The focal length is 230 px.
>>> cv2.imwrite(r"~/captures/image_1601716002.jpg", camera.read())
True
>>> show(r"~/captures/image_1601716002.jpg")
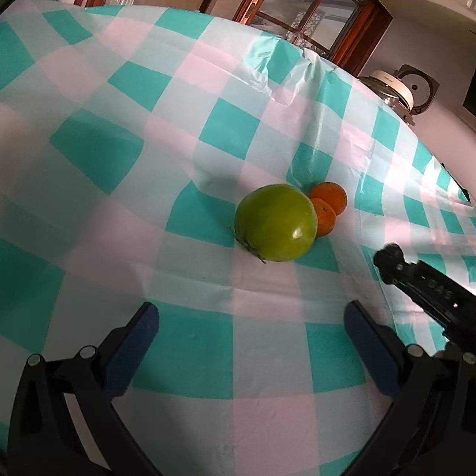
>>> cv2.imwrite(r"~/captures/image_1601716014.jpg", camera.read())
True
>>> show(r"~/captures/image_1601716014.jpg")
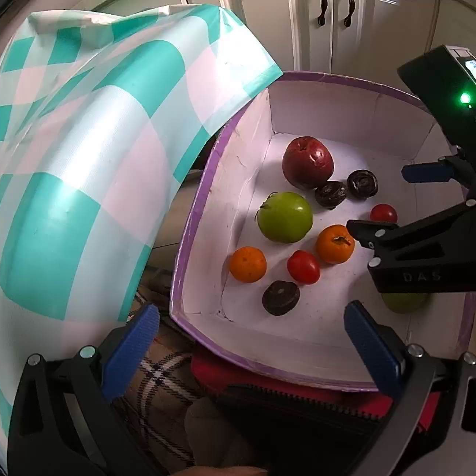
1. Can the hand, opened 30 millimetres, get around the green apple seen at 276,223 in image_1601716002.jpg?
nope
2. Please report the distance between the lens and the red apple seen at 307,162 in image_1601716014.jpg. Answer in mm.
244
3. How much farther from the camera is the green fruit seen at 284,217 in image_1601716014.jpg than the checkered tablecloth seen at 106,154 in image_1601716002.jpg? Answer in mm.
121
